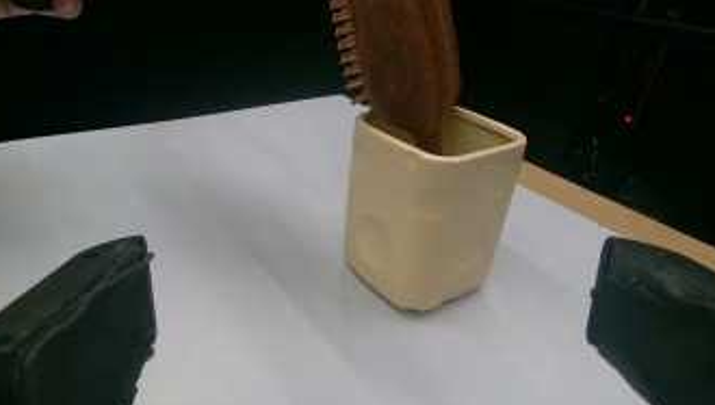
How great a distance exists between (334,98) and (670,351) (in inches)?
24.60

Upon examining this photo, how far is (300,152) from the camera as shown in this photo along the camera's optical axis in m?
0.502

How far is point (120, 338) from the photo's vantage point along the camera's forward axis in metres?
0.074

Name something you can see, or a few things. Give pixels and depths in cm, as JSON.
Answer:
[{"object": "cup", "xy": [427, 217], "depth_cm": 25.8}]

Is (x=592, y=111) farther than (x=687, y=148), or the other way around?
(x=592, y=111)

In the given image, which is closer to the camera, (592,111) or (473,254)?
(473,254)

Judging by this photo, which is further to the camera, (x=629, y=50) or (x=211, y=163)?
(x=629, y=50)

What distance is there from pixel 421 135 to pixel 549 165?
1.572 metres

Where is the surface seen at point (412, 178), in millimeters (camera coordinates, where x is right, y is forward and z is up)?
(29, 252, 12)

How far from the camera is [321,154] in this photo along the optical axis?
1.638 ft

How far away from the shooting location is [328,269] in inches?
13.10

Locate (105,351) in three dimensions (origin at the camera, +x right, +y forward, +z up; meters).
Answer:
(-0.039, 0.070, -0.023)

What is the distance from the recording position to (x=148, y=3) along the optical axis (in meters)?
0.676

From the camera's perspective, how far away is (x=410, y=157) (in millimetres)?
249

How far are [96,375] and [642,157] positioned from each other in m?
2.008

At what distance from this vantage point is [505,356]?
0.276 m

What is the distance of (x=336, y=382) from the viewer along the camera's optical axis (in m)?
0.248
